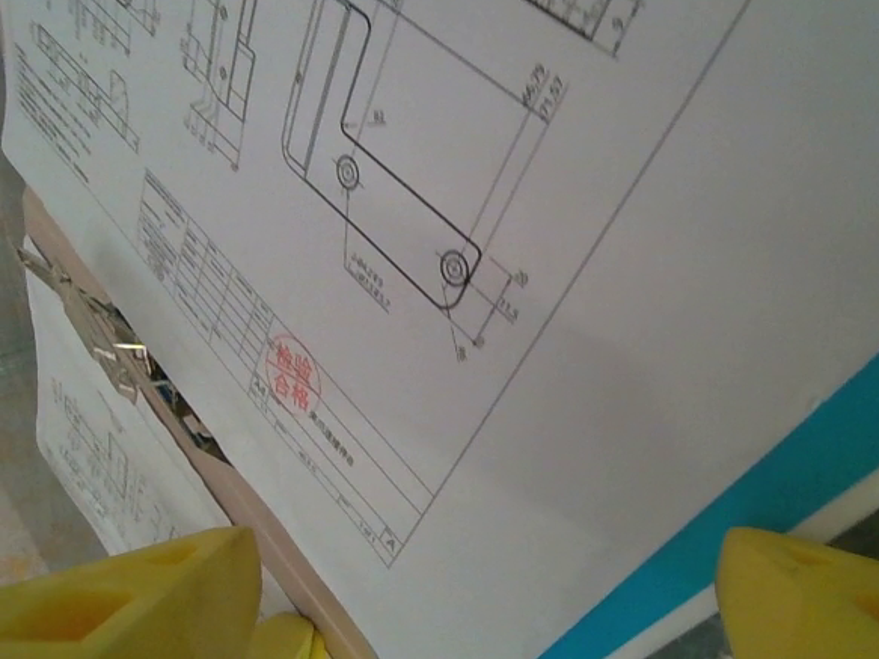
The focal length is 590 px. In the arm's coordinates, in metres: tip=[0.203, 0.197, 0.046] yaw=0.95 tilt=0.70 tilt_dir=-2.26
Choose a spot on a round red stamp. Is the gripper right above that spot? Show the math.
Round red stamp: pixel (290, 365)
Spot straight below the gripper: (593, 465)
Offset right in the picture ~ -0.099 m
Offset up in the picture ~ -0.008 m (as if seen from straight overhead; perspective puts the point's pixel above the landing spot)
Picture right, in the arm's axes = (cos(yaw), sin(yaw)) = (cos(0.95), sin(0.95)) = (0.582, 0.813)
Picture up, in the arm's axes = (-sin(yaw), cos(yaw)) = (-0.813, 0.582)
Move = offset right * picture right + offset up * picture up = -0.099 * (0.582, 0.813) + (-0.008) * (-0.813, 0.582) = (-0.051, -0.085) m
Goal = tip + move = (0.203, 0.197) + (-0.051, -0.085) = (0.152, 0.112) m
Length of the move = sqrt((-0.051)**2 + (-0.085)**2) = 0.099 m
Lined up (within 0.02 m)? 0.099 >= 0.02, so no
